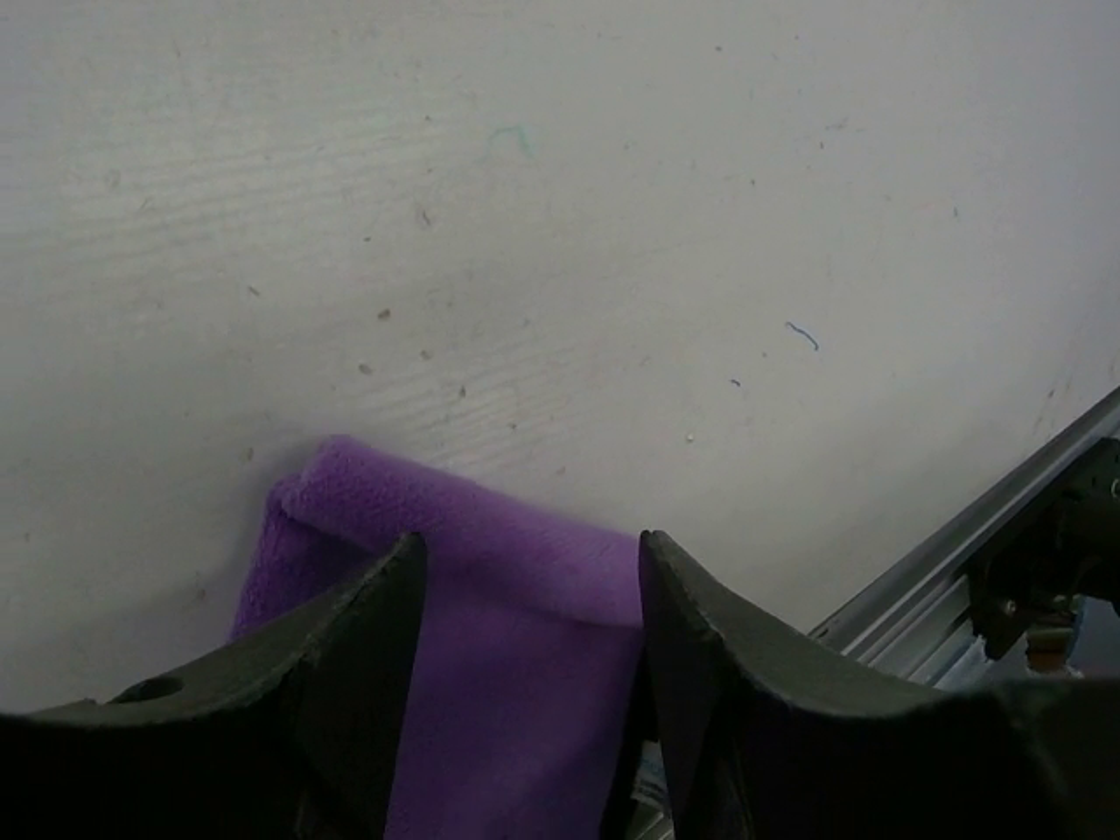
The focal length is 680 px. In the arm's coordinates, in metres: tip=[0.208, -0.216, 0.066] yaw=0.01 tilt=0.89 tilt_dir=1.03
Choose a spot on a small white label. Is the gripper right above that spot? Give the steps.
Small white label: at (651, 791)
Going straight down, the gripper lands at: (455, 501)
Error right in the picture: about 0.076 m
Error up in the picture: about -0.117 m
Picture right, in the arm's axes = (cos(yaw), sin(yaw)) = (cos(0.01), sin(0.01)) = (1.000, 0.010)
Picture up, in the arm's axes = (-sin(yaw), cos(yaw)) = (-0.010, 1.000)
Move = error right * picture right + error up * picture up = 0.076 * (1.000, 0.010) + (-0.117) * (-0.010, 1.000) = (0.077, -0.116) m
Goal = tip + move = (0.208, -0.216) + (0.077, -0.116) = (0.285, -0.332) m
Length of the move = sqrt(0.077^2 + (-0.116)^2) = 0.139 m
Lined up (within 0.02 m)? 0.139 >= 0.02, so no
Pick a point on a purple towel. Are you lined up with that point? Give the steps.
Purple towel: at (531, 639)
Going straight down, the gripper lands at: (455, 501)
Error right in the picture: about 0.026 m
Error up in the picture: about -0.046 m
Picture right, in the arm's axes = (cos(yaw), sin(yaw)) = (cos(0.01), sin(0.01)) = (1.000, 0.010)
Picture up, in the arm's axes = (-sin(yaw), cos(yaw)) = (-0.010, 1.000)
Move = error right * picture right + error up * picture up = 0.026 * (1.000, 0.010) + (-0.046) * (-0.010, 1.000) = (0.026, -0.046) m
Goal = tip + move = (0.208, -0.216) + (0.026, -0.046) = (0.234, -0.262) m
Length of the move = sqrt(0.026^2 + (-0.046)^2) = 0.053 m
Lined up (within 0.02 m)? 0.053 >= 0.02, so no
